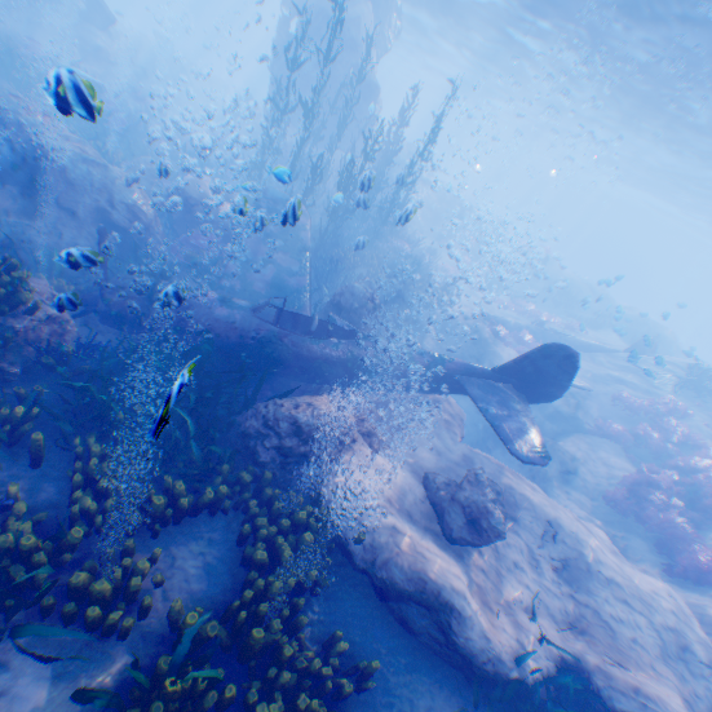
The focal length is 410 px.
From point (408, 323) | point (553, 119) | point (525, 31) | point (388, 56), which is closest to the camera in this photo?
point (408, 323)

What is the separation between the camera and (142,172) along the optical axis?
48.8 ft

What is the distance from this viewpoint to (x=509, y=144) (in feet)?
251

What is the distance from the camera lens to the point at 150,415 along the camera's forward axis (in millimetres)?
6169

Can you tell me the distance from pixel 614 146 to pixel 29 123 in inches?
1671

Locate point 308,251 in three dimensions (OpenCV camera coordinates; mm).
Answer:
(-1503, -3217, 12964)

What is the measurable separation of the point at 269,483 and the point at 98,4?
2984 cm

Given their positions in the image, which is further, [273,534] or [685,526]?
[685,526]

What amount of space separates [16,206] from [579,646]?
15454mm

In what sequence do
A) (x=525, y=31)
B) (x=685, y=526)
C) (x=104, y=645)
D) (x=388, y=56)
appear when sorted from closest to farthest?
1. (x=104, y=645)
2. (x=685, y=526)
3. (x=525, y=31)
4. (x=388, y=56)

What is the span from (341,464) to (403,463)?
165 centimetres

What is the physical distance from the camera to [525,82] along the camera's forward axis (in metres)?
32.4

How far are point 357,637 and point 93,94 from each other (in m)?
7.59

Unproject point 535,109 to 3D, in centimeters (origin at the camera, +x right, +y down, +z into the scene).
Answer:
(1642, -2252, 3933)

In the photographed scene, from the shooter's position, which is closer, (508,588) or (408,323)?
(508,588)

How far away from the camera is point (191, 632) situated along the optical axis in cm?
453

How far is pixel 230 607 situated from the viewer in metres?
4.80

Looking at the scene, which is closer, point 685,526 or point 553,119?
point 685,526

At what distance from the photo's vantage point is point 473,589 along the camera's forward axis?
6695mm

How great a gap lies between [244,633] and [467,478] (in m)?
4.51

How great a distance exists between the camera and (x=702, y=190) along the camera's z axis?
36.0 meters

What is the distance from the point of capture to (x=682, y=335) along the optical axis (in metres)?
68.4

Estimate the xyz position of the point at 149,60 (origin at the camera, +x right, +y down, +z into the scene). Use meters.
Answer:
(-17.72, -25.19, 36.00)
